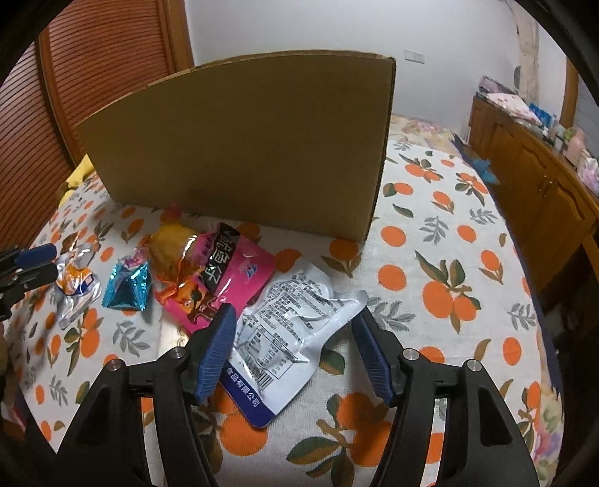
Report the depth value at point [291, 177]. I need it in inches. Roughly 5.2in.
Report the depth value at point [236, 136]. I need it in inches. Roughly 4.6in.
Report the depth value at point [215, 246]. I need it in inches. Roughly 5.5in.
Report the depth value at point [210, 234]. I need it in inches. Roughly 5.6in.
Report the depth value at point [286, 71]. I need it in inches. Roughly 3.2in.
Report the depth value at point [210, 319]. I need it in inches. Roughly 4.6in.
